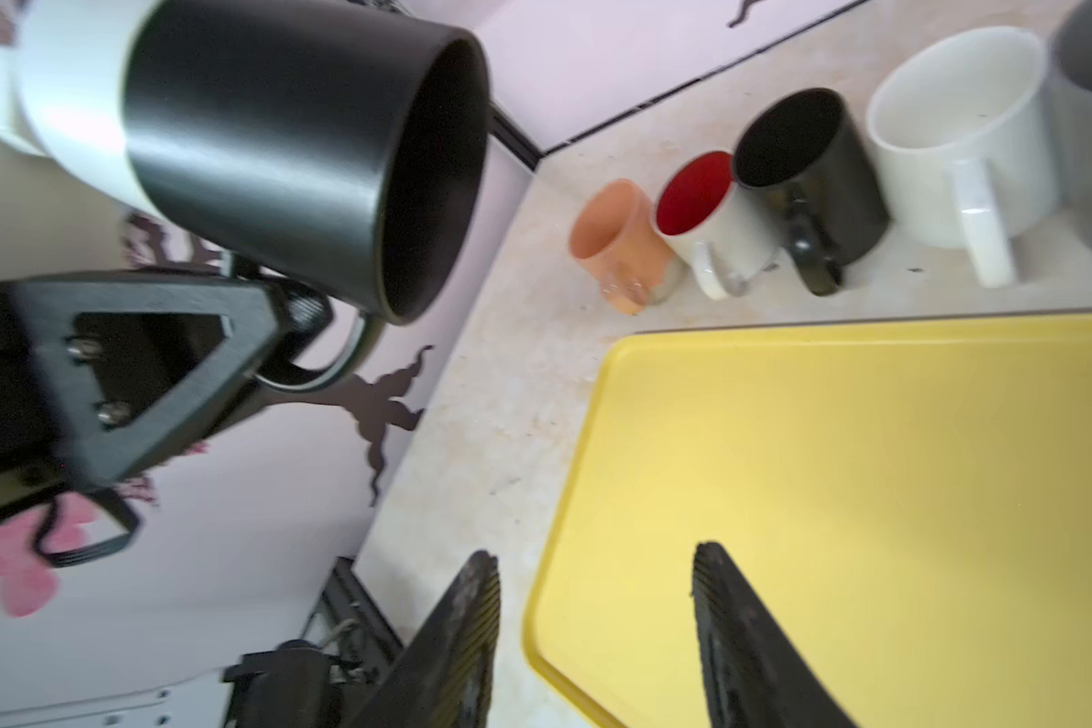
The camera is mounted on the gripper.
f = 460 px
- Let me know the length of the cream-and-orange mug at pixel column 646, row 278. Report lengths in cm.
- Roughly 12 cm
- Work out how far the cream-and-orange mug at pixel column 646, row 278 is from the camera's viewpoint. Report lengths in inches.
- Roughly 17 in
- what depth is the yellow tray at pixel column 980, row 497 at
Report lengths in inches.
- Roughly 9 in
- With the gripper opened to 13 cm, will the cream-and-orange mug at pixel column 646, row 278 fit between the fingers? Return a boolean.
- True
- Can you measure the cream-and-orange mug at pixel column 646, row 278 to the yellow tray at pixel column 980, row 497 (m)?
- Roughly 0.27 m
